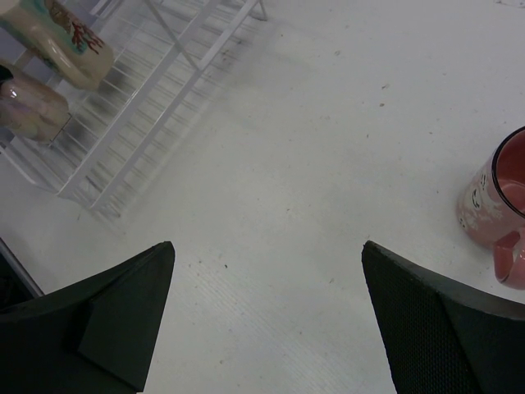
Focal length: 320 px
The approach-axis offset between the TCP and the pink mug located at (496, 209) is 7.8 centimetres.
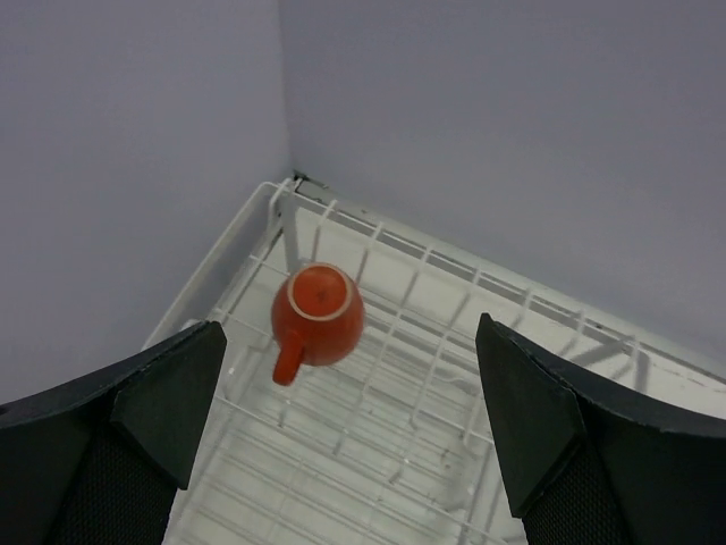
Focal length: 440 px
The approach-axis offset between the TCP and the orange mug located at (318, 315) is 7.4 centimetres.
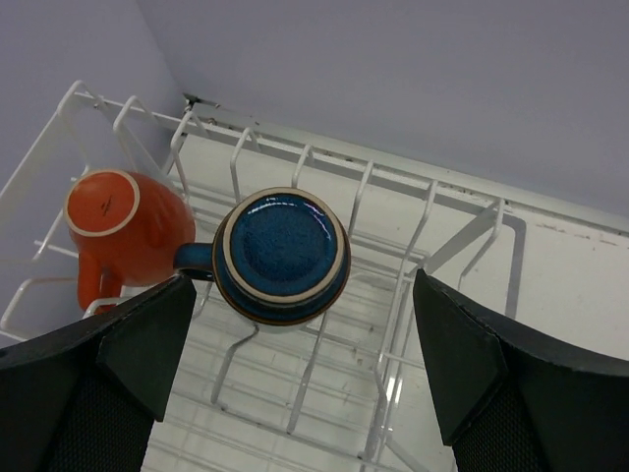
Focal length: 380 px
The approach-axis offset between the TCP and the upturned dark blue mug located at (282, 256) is 1.9 centimetres.
